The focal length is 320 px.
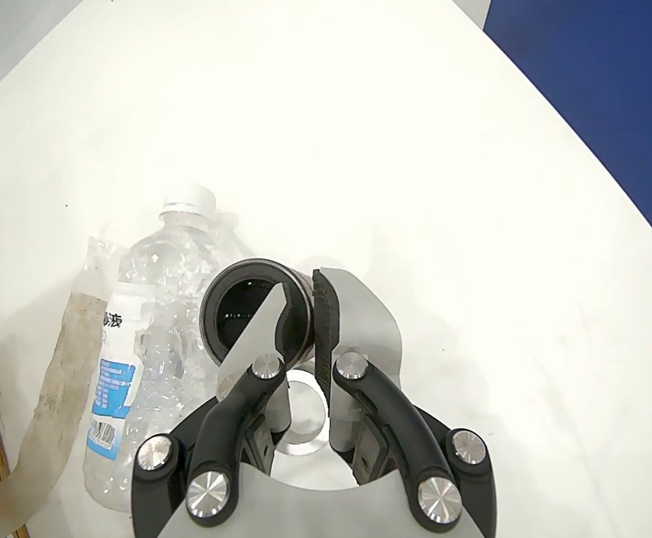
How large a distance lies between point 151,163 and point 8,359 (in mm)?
200

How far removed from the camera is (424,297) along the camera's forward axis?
18.8 cm

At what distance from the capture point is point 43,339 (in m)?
0.245

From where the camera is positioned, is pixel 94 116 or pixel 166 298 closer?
pixel 166 298

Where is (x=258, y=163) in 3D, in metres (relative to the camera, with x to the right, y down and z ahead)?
(-0.049, -0.073, 0.224)

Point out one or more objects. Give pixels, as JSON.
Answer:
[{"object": "clear water bottle", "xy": [129, 363]}, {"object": "black ring", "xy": [215, 310]}]

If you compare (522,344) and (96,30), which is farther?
(96,30)

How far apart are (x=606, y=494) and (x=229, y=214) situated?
28.5cm

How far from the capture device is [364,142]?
0.211m

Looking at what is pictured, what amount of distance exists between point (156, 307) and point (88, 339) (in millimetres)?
109

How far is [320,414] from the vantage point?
188 mm

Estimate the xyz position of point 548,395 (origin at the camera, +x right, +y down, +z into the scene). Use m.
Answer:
(0.124, 0.071, 0.165)

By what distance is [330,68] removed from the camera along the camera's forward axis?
0.224 m

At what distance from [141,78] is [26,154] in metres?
0.128

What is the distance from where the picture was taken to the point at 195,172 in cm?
23.4

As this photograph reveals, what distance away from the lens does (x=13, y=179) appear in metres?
0.276

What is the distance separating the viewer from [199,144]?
23.7 cm
